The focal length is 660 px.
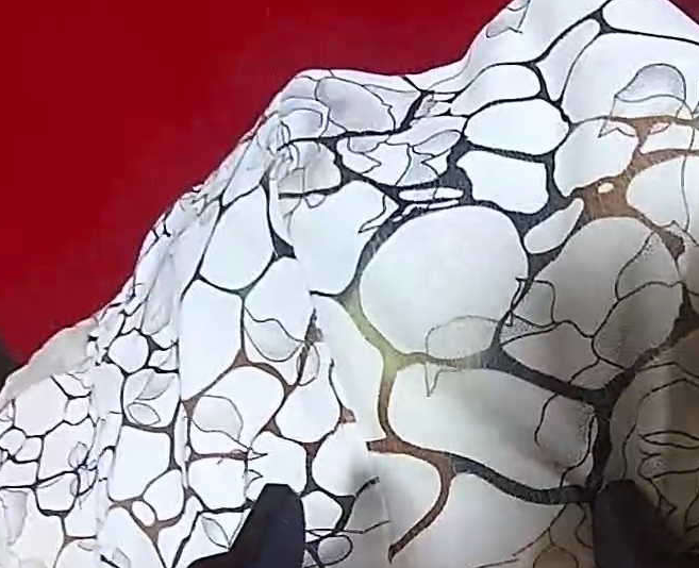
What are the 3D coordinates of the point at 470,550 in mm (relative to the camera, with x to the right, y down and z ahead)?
(23, 52, 120)

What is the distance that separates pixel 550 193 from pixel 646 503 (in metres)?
0.070

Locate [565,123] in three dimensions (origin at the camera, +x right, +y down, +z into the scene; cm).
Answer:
(4.9, -3.8, 14.3)

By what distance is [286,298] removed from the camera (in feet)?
0.587

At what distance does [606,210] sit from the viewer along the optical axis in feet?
0.416

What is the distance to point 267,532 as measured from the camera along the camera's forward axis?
0.352ft

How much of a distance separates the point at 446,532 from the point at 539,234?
0.065 metres

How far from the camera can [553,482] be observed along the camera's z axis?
0.119 meters

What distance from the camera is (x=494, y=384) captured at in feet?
0.432

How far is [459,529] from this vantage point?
0.406 ft

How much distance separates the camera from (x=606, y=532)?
0.096 metres

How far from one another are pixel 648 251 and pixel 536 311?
26 mm

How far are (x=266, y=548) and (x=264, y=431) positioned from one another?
70 mm

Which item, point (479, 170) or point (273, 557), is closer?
point (273, 557)

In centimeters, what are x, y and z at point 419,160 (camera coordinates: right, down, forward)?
(1.8, -3.2, 16.5)

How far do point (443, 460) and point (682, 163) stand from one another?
0.258 feet

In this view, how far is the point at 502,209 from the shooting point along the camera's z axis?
143mm

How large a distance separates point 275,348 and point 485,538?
8.1 cm

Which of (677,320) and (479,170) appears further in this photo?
(479,170)

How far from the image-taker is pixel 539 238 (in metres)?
0.135

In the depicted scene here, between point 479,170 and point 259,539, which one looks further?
point 479,170
